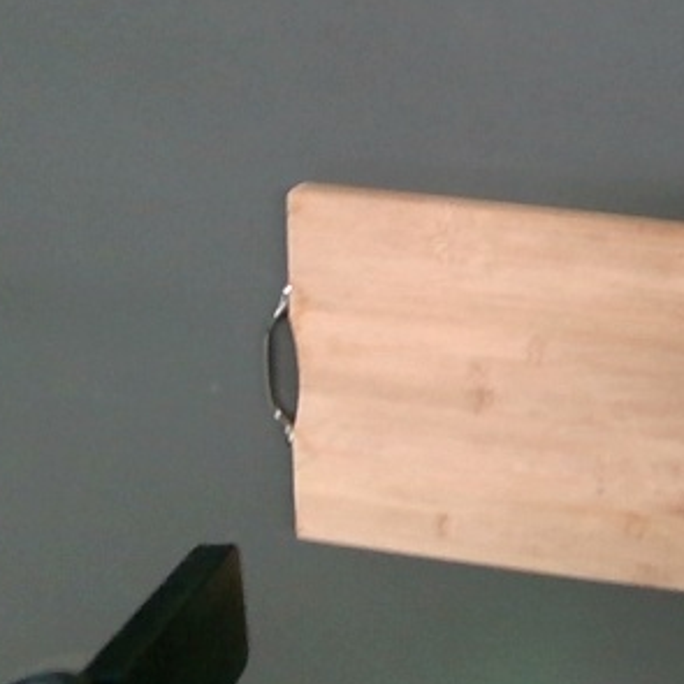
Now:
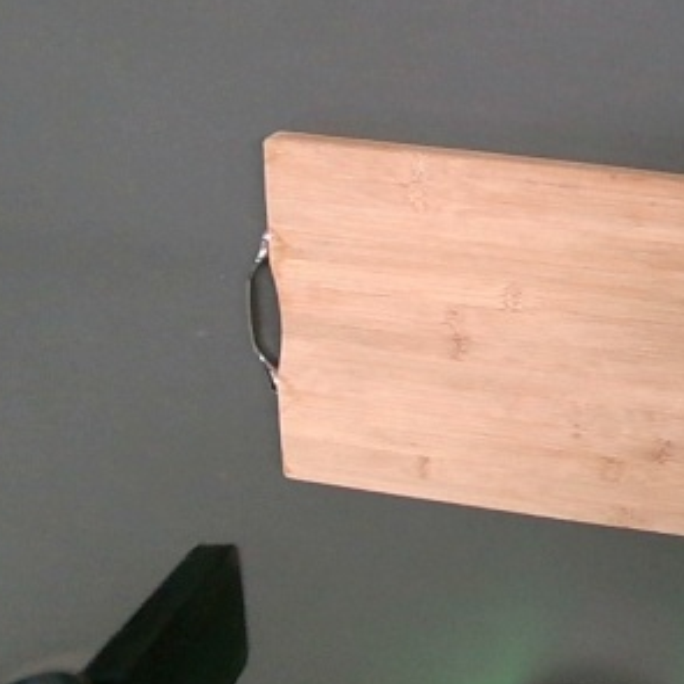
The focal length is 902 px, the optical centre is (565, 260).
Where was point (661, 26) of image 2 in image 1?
out of view
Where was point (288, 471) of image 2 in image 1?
[301, 531]
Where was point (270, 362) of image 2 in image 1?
[286, 418]
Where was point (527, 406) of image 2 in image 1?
[550, 461]
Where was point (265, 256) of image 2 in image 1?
[284, 309]
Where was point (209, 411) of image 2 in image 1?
[221, 468]
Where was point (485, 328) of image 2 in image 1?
[509, 381]
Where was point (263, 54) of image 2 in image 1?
[289, 106]
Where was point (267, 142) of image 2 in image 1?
[291, 194]
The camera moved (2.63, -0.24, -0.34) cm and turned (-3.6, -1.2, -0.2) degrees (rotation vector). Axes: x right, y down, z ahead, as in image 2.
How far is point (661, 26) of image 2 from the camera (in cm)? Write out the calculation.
In image 1: out of view, so can't triangulate
Depth: about 47.8 cm
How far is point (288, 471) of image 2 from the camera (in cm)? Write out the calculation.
In image 1: (301, 531)
Lens distortion: small
Corrected for the turn = (301, 531) rotated by (3.6, 1.2, 0.2) degrees = (325, 468)
Parallax in x = 325 - 288 = 37 px
Pixels from centre = 325 - 565 = -240 px
Depth = (focal length * move right - pixels from centre * move ahead) / parallax = (902 * 2.63 - (-240) * (-0.34)) / 37 = (2372.26 - 81.6) / 37 = 2290.66 / 37 = 61.9 cm
